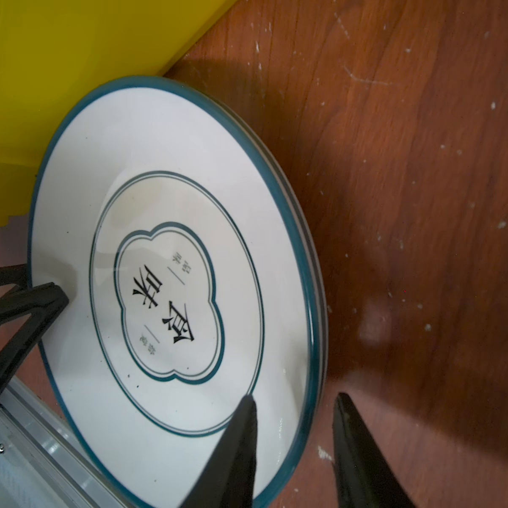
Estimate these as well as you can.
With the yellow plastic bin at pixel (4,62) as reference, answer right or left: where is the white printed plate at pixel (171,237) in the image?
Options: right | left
right
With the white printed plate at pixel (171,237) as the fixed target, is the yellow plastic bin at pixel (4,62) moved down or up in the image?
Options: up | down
down
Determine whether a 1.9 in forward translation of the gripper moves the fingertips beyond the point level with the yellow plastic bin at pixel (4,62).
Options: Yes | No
No
